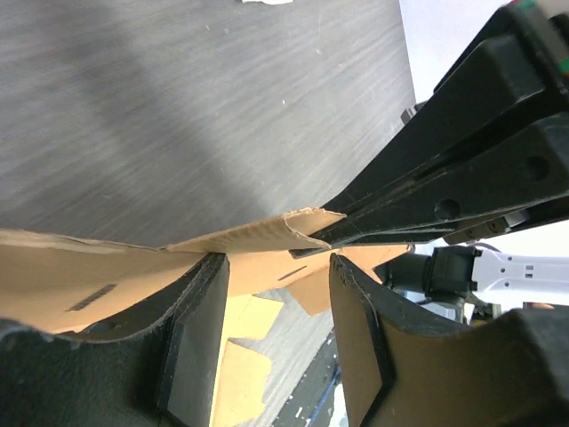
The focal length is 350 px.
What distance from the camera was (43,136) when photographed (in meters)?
0.206

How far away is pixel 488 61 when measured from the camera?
0.104 metres

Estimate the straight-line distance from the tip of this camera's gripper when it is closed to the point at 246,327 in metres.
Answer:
0.199

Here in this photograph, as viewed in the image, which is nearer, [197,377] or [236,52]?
[197,377]

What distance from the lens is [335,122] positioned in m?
0.449

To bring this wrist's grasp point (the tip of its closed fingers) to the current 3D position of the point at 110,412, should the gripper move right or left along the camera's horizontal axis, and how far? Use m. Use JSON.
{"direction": "left", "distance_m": 0.024}

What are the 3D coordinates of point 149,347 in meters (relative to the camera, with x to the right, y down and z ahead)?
(-0.024, 0.023, 0.061)

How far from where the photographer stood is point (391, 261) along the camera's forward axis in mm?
560

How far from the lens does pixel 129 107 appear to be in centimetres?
24.5

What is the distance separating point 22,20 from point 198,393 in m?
0.226

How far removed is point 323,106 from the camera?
0.427 meters

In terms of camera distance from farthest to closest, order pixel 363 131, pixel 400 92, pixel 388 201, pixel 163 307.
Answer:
pixel 400 92 > pixel 363 131 > pixel 388 201 > pixel 163 307

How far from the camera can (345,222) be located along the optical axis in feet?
0.510

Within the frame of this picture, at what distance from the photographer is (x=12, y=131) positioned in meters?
0.194

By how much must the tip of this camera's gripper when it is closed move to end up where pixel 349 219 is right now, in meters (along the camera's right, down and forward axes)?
(0.032, -0.017, 0.005)

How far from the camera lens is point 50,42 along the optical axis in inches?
8.12

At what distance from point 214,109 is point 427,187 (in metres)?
0.221

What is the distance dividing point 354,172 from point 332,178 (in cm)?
5.5

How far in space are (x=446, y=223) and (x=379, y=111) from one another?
0.423 metres

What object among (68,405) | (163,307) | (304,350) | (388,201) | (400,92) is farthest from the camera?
(400,92)

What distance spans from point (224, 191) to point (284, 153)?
9.3 centimetres

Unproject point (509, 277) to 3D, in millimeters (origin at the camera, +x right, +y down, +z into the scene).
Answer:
(282, 79, 434)

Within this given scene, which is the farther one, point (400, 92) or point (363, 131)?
point (400, 92)

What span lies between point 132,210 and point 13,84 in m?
0.099

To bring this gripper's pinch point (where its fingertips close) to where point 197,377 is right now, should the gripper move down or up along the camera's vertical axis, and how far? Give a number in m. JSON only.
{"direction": "down", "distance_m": 0.026}

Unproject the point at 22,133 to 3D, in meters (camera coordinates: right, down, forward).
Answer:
(-0.151, -0.047, 0.198)

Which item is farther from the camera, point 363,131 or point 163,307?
point 363,131
